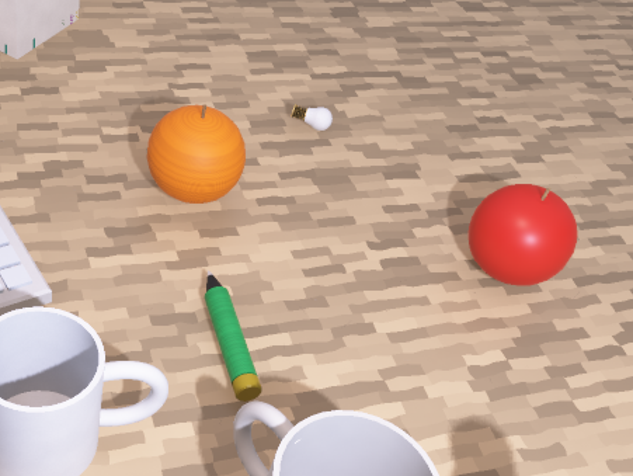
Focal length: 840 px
**Is the spot at pixel (62, 395) nearer than 700 millimetres to the camera or not?
(1) Yes
(2) No**
1

**Can you tell how far the bulb at pixel (313, 117) is from the camera?
(1) 429 millimetres
(2) 724 millimetres**
2

**The marker at pixel (232, 341) and the spot at pixel (597, 243): which is further from the camera?
(1) the spot at pixel (597, 243)
(2) the marker at pixel (232, 341)**
1

**what depth is the mug at pixel (42, 375) at
(1) 468 millimetres
(2) 184 millimetres
(3) 293 millimetres**
1

**I want to know how far the spot at pixel (538, 219) is from the camera.
(1) 605 millimetres
(2) 1085 millimetres**
1

**Calculate the distance from the marker at pixel (232, 341) to the spot at pixel (45, 392).
(1) 66 millimetres
(2) 119 millimetres
(3) 37 millimetres**
2

**Let me check the distance from the mug at pixel (42, 375) to the bulb at pixel (313, 117).
(1) 349 millimetres
(2) 215 millimetres
(3) 82 millimetres
(4) 133 millimetres**
1

